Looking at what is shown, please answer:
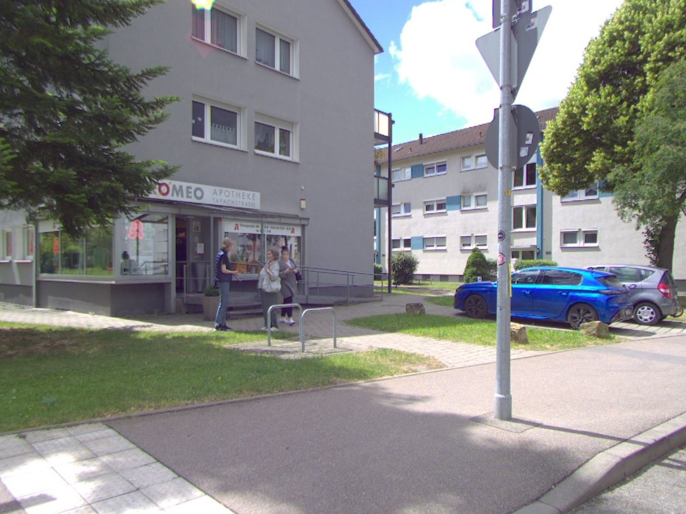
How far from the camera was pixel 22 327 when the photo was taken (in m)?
10.3

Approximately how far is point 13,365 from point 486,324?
30.9 ft

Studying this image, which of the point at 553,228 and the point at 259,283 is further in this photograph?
the point at 553,228

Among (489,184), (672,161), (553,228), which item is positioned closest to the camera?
(672,161)

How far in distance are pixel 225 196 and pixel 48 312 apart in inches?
217

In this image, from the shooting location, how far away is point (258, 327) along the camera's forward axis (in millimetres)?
10808

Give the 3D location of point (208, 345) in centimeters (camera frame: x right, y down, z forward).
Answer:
(-216, 137, 836)

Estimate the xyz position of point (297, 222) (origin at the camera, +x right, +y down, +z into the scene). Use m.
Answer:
(-1.53, -1.09, 17.52)

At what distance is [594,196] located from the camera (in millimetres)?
30834

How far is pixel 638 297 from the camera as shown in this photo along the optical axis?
49.0 ft

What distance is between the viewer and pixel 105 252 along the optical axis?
1475cm

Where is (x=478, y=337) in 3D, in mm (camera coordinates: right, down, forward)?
(2565, 1488, 10258)

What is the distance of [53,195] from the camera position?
26.1 ft

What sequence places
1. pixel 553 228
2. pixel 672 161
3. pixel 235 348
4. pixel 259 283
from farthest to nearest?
pixel 553 228, pixel 672 161, pixel 259 283, pixel 235 348

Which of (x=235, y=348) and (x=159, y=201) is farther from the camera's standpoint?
(x=159, y=201)

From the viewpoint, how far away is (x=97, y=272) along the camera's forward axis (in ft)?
42.7

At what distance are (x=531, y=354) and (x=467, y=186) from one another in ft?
96.7

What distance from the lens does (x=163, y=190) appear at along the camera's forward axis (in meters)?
13.4

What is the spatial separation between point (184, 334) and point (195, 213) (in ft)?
19.3

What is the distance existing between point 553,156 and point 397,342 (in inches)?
807

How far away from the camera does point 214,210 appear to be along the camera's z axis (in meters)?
12.7

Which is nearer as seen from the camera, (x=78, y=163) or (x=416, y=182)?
(x=78, y=163)

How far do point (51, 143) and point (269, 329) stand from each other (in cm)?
460
